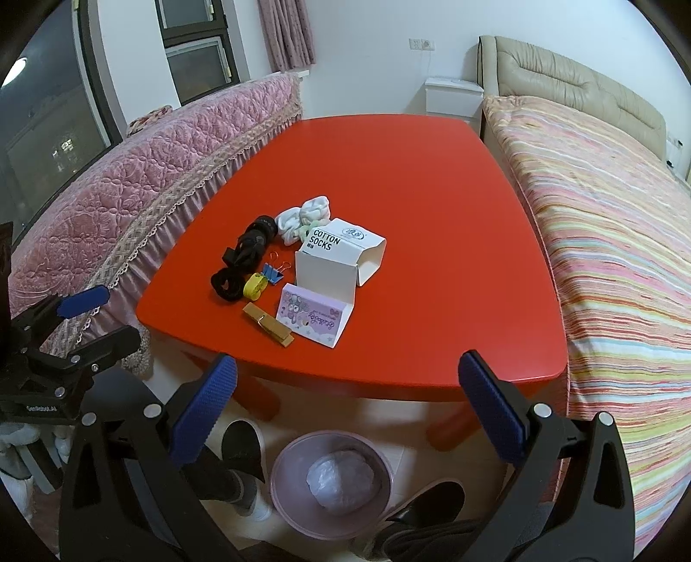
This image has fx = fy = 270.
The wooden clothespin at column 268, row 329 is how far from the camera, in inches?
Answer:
9.2
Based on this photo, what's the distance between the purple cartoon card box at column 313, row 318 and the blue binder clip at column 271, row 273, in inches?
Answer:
3.3
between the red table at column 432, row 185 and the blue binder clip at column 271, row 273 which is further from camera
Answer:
red table
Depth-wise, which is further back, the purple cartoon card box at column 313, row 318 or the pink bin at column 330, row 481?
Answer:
pink bin
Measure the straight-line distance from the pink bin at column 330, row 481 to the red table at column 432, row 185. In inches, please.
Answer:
25.2
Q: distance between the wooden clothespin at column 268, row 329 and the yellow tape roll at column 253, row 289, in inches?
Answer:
2.0
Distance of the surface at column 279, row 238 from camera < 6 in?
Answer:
no
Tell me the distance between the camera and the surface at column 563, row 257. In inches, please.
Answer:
13.8
